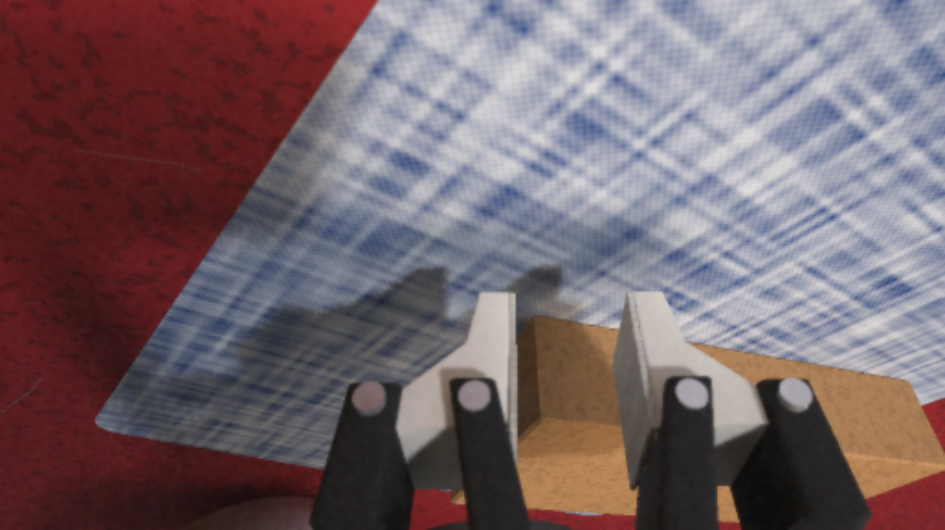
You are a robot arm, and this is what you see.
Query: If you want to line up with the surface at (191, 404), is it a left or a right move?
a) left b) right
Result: a
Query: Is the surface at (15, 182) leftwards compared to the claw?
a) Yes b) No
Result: a
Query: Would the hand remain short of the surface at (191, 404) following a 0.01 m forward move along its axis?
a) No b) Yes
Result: b
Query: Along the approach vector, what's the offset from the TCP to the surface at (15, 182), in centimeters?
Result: 1.6 cm
